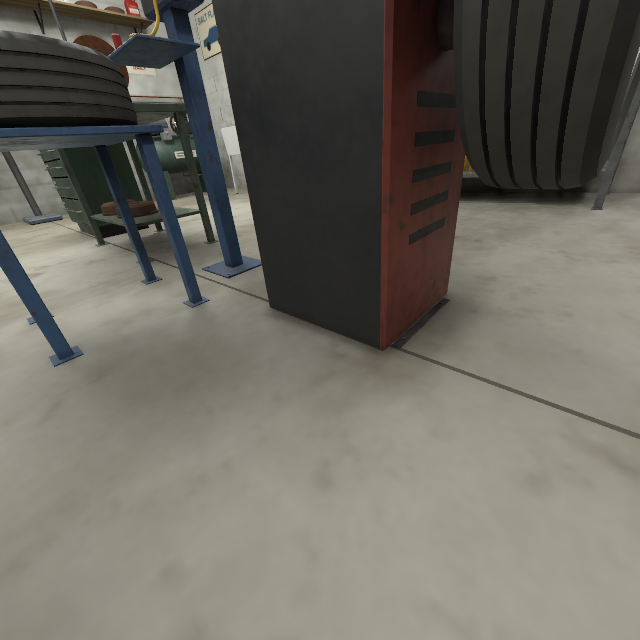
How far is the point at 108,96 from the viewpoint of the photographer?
869mm

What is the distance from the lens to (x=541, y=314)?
952 millimetres

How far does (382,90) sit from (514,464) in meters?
0.717

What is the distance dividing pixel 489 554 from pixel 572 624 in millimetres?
96

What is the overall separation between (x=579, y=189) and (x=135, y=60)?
317.0cm

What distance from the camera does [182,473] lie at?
22.74 inches

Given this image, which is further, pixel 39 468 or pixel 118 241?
pixel 118 241

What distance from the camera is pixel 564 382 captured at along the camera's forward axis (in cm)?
69.5

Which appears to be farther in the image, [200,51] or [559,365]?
[200,51]

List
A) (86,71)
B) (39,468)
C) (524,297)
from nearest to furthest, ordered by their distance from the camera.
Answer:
(39,468), (86,71), (524,297)

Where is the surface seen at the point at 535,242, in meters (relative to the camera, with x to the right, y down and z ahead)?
(1.096, -0.394, 1.543)

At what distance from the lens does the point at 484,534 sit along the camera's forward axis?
0.447 metres

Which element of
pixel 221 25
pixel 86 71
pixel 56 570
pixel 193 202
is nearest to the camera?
pixel 56 570

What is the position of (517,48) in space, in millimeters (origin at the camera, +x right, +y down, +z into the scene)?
(243, -334, 374)

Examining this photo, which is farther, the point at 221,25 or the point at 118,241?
the point at 118,241

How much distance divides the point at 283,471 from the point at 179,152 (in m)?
5.314

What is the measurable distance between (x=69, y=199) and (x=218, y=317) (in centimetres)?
254.5

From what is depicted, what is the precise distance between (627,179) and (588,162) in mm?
2806

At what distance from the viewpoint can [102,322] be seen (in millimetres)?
1176

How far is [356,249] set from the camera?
2.479 feet

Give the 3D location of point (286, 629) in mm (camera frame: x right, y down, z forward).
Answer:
(-42, 384, 377)

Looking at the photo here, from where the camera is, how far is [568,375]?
0.713 metres

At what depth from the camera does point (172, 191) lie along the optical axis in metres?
4.693
